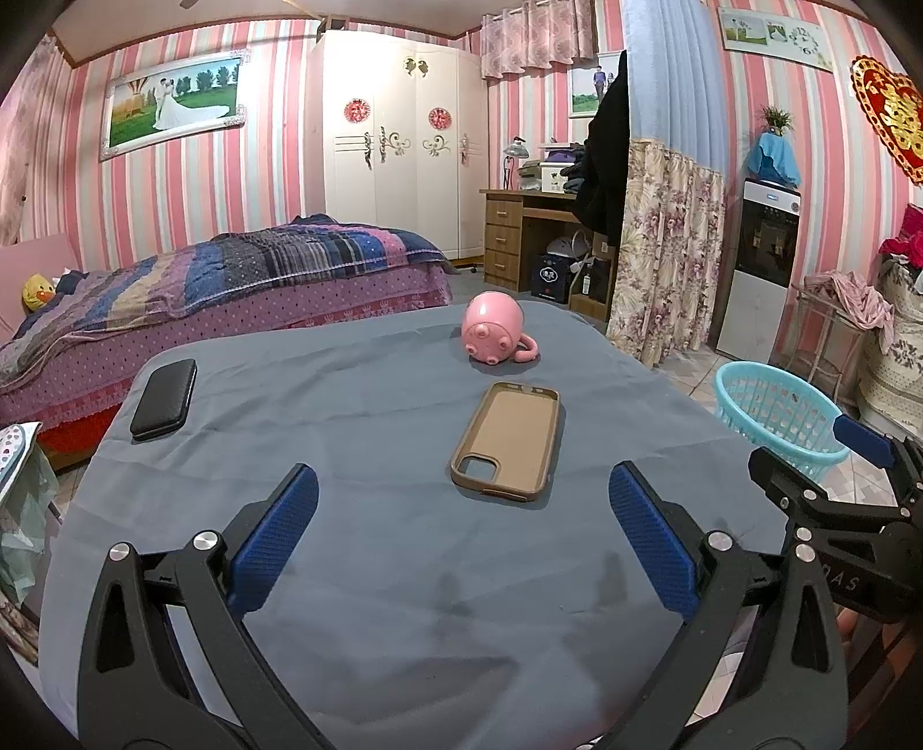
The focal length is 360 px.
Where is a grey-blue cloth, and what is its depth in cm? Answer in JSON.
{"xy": [431, 613], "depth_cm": 17.3}
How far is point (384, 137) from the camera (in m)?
2.33
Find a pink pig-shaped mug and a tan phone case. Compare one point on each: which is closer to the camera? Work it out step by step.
Pink pig-shaped mug: at (491, 326), depth ~ 42.0 cm
Tan phone case: at (511, 431), depth ~ 32.4 cm
Depths: 32.4 < 42.0
Answer: tan phone case
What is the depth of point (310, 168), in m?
2.47
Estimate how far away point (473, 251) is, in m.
3.26
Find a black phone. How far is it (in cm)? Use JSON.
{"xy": [161, 409], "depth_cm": 30.7}
